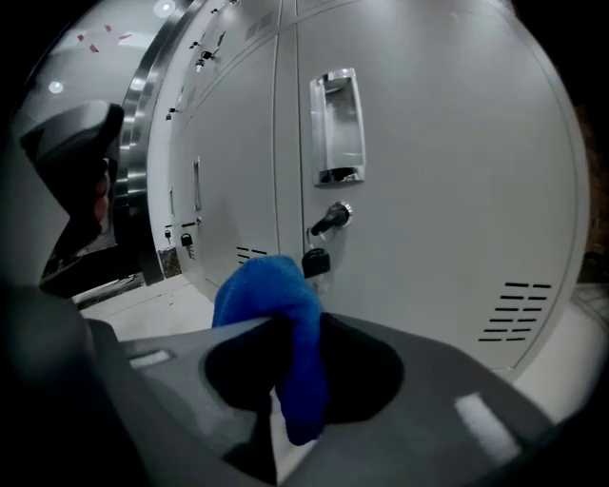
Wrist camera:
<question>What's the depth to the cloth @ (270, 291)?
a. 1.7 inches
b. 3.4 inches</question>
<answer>b</answer>
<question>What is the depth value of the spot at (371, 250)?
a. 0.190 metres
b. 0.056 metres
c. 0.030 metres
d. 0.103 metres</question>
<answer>d</answer>
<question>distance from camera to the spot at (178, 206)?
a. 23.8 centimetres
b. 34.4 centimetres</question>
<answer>b</answer>
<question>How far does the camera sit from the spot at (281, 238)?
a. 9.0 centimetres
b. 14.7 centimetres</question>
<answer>b</answer>
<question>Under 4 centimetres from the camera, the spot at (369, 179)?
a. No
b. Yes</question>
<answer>a</answer>
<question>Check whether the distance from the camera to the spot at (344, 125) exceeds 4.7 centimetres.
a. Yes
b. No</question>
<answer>a</answer>
